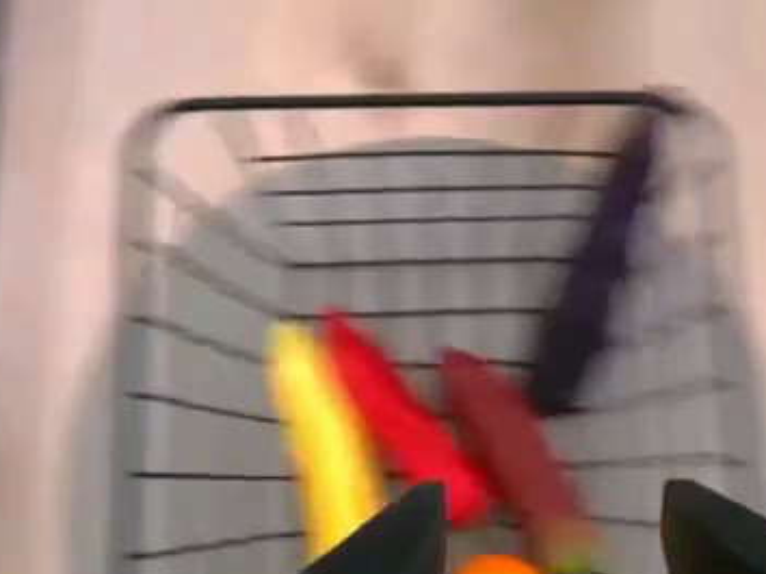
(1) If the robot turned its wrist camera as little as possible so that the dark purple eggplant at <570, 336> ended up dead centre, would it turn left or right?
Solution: Right
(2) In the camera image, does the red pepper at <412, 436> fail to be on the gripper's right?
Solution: Yes
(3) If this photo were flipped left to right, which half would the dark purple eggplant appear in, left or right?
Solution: Left
